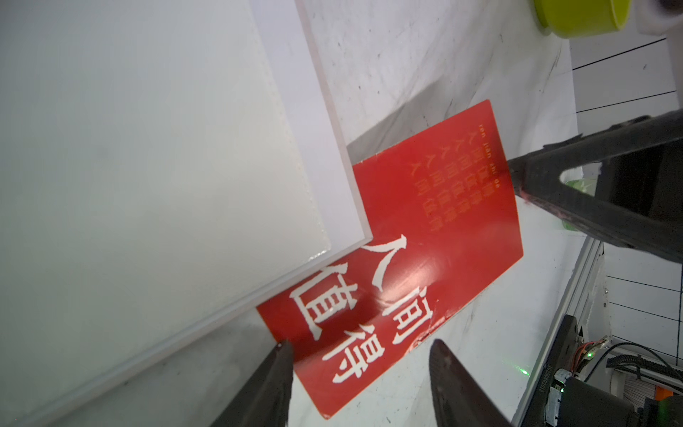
(1) how far away is the surface at (520, 80) from the surface at (467, 379)
Use inches. No need to be exact. Tell me briefly.
Solution: Roughly 9 inches in a straight line.
(2) how much further back is the surface at (513, 337) compared to the surface at (437, 116)
Use inches. No need to be exact. Answer in a sentence.
Solution: That's about 3 inches.
(3) Work out how far the surface at (397, 333) is from the camera's viewpoint. Use inches. No need to be exact. Tell me briefly.
Solution: 4 inches or so.
